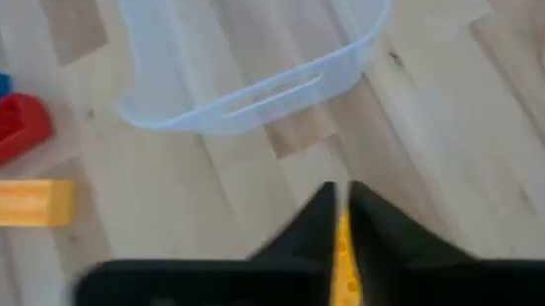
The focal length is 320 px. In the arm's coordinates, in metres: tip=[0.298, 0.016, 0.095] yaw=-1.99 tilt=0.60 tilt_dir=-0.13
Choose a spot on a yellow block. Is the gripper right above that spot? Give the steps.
Yellow block: at (345, 285)
Going straight down, the gripper lands at: (359, 200)
Error right in the picture ~ -0.008 m
Error up in the picture ~ -0.050 m
Picture right, in the arm's axes = (cos(yaw), sin(yaw)) = (cos(-1.99), sin(-1.99)) = (-0.407, -0.913)
Picture up, in the arm's axes = (-sin(yaw), cos(yaw)) = (0.913, -0.407)
Move = error right * picture right + error up * picture up = -0.008 * (-0.407, -0.913) + (-0.050) * (0.913, -0.407) = (-0.042, 0.028) m
New position = tip + move = (0.298, 0.016) + (-0.042, 0.028) = (0.256, 0.044) m
Distance to move = sqrt((-0.042)**2 + 0.028**2) = 0.050 m
Lined up (within 0.02 m)? 0.050 >= 0.02, so no
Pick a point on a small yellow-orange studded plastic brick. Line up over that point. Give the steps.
Small yellow-orange studded plastic brick: at (33, 203)
Going straight down, the gripper lands at: (359, 200)
Error right in the picture ~ -0.219 m
Error up in the picture ~ -0.001 m
Picture right, in the arm's axes = (cos(yaw), sin(yaw)) = (cos(-1.99), sin(-1.99)) = (-0.407, -0.913)
Picture up, in the arm's axes = (-sin(yaw), cos(yaw)) = (0.913, -0.407)
Move = error right * picture right + error up * picture up = -0.219 * (-0.407, -0.913) + (-0.001) * (0.913, -0.407) = (0.088, 0.200) m
New position = tip + move = (0.298, 0.016) + (0.088, 0.200) = (0.386, 0.216) m
Distance to move = sqrt(0.088**2 + 0.200**2) = 0.219 m
Lined up before the move (within 0.02 m)? 0.219 >= 0.02, so no
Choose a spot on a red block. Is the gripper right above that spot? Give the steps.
Red block: at (23, 124)
Going straight down, the gripper lands at: (359, 200)
Error right in the picture ~ -0.240 m
Error up in the picture ~ 0.055 m
Picture right, in the arm's axes = (cos(yaw), sin(yaw)) = (cos(-1.99), sin(-1.99)) = (-0.407, -0.913)
Picture up, in the arm's axes = (-sin(yaw), cos(yaw)) = (0.913, -0.407)
Move = error right * picture right + error up * picture up = -0.240 * (-0.407, -0.913) + 0.055 * (0.913, -0.407) = (0.148, 0.197) m
New position = tip + move = (0.298, 0.016) + (0.148, 0.197) = (0.446, 0.213) m
Distance to move = sqrt(0.148**2 + 0.197**2) = 0.246 m
Lined up (within 0.02 m)? 0.246 >= 0.02, so no
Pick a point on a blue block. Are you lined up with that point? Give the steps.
Blue block: at (3, 87)
Going straight down, the gripper lands at: (359, 200)
Error right in the picture ~ -0.276 m
Error up in the picture ~ 0.089 m
Picture right, in the arm's axes = (cos(yaw), sin(yaw)) = (cos(-1.99), sin(-1.99)) = (-0.407, -0.913)
Picture up, in the arm's axes = (-sin(yaw), cos(yaw)) = (0.913, -0.407)
Move = error right * picture right + error up * picture up = -0.276 * (-0.407, -0.913) + 0.089 * (0.913, -0.407) = (0.194, 0.216) m
New position = tip + move = (0.298, 0.016) + (0.194, 0.216) = (0.492, 0.232) m
Distance to move = sqrt(0.194**2 + 0.216**2) = 0.290 m
Lined up (within 0.02 m)? 0.290 >= 0.02, so no
